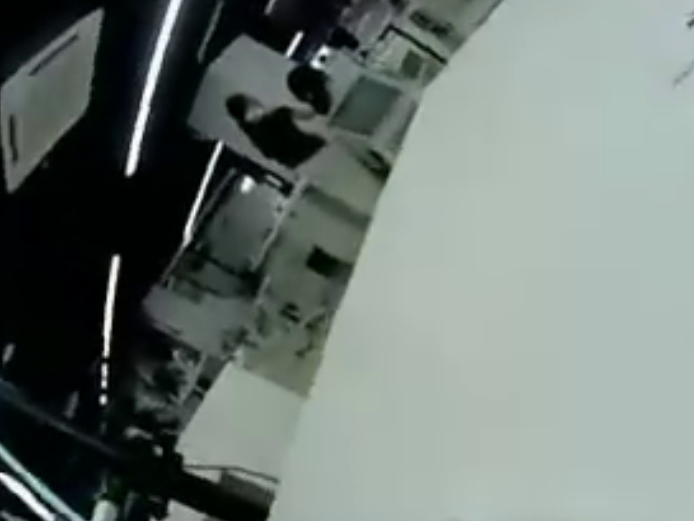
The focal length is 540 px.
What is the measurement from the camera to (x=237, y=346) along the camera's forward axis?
5.130 m

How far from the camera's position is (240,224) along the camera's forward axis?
5.205 m

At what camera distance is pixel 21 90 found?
2523 mm

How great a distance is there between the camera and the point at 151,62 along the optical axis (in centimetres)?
434.7

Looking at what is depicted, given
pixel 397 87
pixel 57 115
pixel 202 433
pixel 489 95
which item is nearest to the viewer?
pixel 489 95

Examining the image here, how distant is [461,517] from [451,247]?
0.759 feet

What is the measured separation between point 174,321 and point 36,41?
3220 mm

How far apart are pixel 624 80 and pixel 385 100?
2.576 m

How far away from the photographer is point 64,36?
2.658 meters

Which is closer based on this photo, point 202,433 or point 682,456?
point 682,456

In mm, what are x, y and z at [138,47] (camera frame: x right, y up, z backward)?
(-1731, 1799, -3988)

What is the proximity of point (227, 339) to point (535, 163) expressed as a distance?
506.5 centimetres

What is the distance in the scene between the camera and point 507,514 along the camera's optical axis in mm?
185

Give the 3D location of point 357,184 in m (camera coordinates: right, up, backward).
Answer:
(0.066, 0.526, -3.684)

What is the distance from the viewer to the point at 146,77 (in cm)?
442.7

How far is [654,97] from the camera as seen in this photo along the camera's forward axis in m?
0.242

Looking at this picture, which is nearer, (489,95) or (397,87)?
(489,95)

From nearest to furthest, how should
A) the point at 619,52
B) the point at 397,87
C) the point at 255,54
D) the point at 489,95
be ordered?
the point at 619,52 < the point at 489,95 < the point at 397,87 < the point at 255,54

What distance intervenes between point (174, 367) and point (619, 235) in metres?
5.296

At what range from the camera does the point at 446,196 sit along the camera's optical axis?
49.0 cm

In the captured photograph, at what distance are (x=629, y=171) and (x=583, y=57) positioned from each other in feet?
0.571

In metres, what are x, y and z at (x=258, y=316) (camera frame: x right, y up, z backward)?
(-0.826, -0.505, -4.944)

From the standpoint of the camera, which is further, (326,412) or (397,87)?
(397,87)
